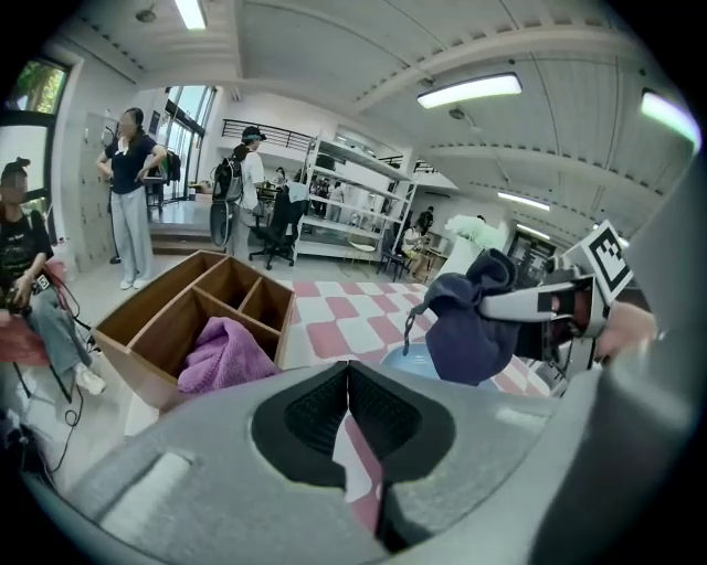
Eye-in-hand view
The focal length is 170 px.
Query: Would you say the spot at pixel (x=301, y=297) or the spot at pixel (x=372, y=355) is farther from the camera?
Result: The spot at pixel (x=301, y=297) is further.
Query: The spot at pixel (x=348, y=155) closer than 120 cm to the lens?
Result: no
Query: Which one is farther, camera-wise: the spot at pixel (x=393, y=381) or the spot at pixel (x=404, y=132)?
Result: The spot at pixel (x=404, y=132) is further away.
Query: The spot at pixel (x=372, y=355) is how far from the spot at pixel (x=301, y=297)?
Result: Approximately 21.1 cm.
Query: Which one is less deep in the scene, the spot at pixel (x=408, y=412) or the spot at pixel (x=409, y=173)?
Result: Closer: the spot at pixel (x=408, y=412)
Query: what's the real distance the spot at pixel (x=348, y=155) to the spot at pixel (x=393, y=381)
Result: ~300.1 cm
